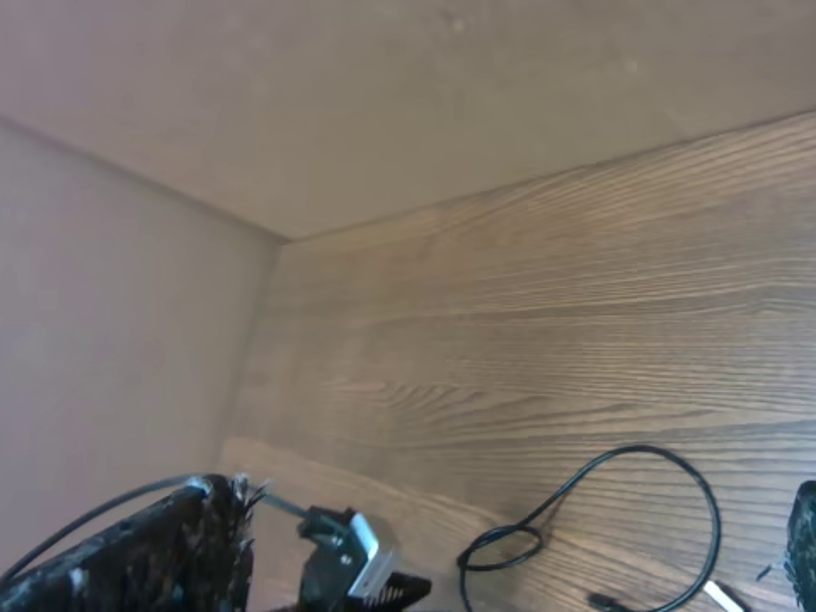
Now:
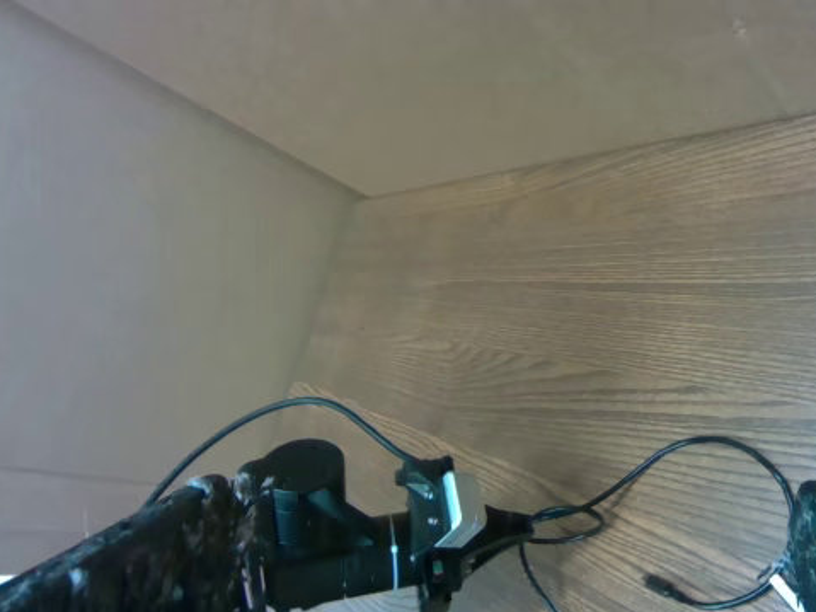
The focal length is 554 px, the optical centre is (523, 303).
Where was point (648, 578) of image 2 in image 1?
[591, 597]
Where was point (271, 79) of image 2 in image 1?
[178, 128]
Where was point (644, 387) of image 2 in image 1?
[577, 409]
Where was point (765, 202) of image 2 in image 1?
[673, 221]
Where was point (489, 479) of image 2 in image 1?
[433, 517]
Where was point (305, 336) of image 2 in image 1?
[235, 389]
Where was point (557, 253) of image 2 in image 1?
[484, 283]
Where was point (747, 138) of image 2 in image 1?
[651, 163]
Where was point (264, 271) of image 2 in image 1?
[186, 325]
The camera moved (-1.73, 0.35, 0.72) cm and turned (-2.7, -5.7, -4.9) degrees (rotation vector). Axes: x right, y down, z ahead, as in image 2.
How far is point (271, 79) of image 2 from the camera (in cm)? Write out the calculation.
In image 1: (178, 128)
Lens distortion: small
Without the rotation = (178, 128) rotated by (2.7, 5.7, 4.9) degrees = (262, 83)
Shift in x = 262 - 271 = -9 px, too small to triangulate
Estimated depth ≈ 72.1 cm
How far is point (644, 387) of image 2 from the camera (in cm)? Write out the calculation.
In image 1: (577, 409)
Lens distortion: small
Without the rotation = (577, 409) rotated by (2.7, 5.7, 4.9) degrees = (624, 390)
Shift in x = 624 - 644 = -20 px
Pixels from centre = 624 - 523 = 101 px
Depth = (focal length · move right - pixels from centre · move ahead) / shift = (554 · (-1.73) - 101 · 0.72) / (-20) = (-958.42 - 72.72) / (-20) = -1031.14 / (-20) = 51.6 cm
